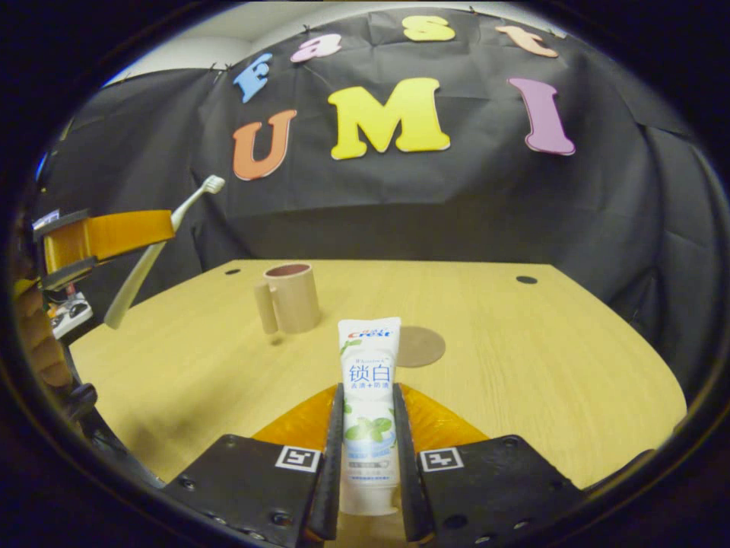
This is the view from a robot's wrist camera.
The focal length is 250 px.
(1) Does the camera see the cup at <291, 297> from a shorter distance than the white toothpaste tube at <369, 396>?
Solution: No.
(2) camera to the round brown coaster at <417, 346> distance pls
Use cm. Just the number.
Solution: 30.4
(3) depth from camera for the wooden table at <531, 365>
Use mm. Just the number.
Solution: 224
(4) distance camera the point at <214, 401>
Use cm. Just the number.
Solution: 20.5
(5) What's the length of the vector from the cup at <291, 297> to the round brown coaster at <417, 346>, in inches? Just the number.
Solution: 7.4
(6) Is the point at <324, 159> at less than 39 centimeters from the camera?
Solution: No.
